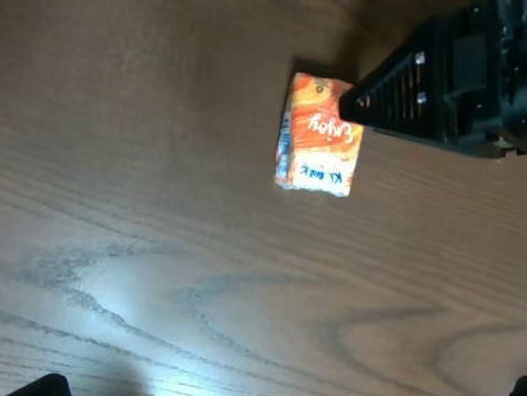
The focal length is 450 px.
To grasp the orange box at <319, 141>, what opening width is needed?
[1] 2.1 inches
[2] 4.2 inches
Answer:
[1] 2.1 inches
